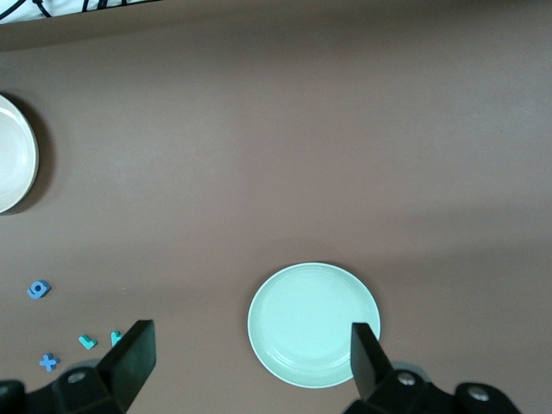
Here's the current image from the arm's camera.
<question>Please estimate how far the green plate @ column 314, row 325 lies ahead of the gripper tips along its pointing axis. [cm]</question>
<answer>33.9</answer>
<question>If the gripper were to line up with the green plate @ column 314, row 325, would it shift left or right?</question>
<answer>right</answer>
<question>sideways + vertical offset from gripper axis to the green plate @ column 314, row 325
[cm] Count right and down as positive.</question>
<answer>7.1, 16.4</answer>
